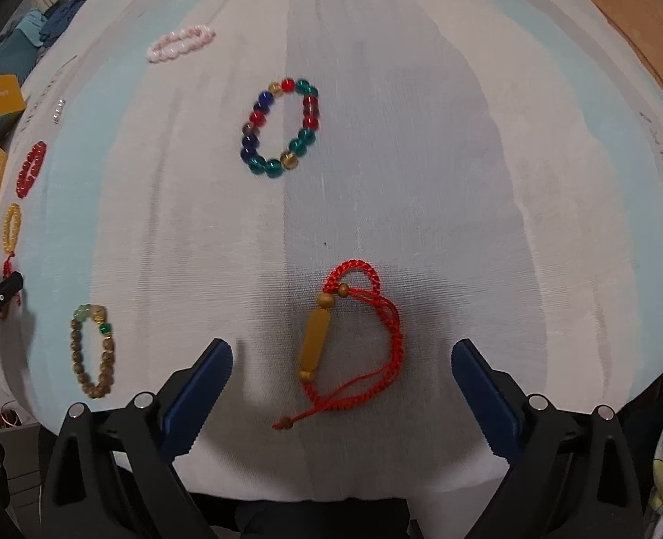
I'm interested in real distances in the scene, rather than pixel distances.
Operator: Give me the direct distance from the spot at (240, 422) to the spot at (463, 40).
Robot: About 34.8 centimetres
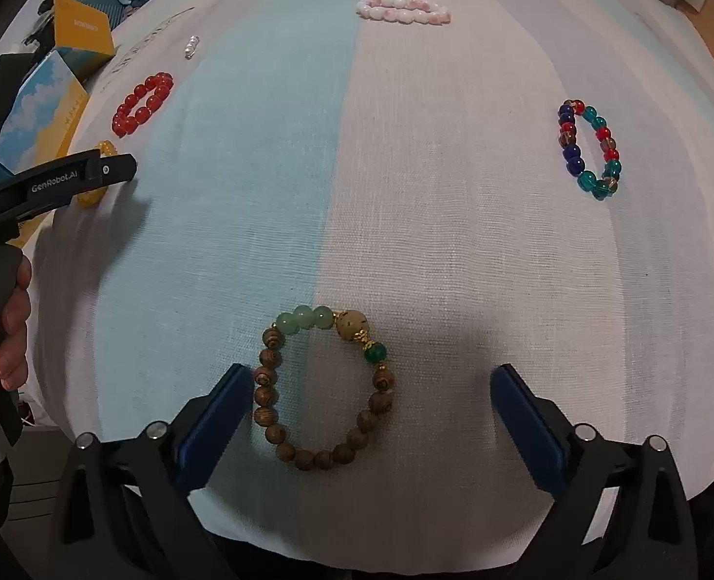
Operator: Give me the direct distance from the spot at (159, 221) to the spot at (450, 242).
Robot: About 15.2 centimetres
